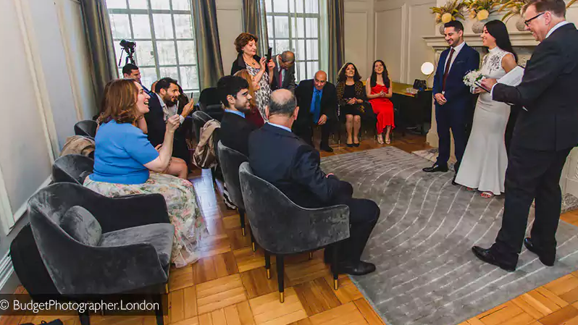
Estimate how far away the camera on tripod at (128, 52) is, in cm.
456.6
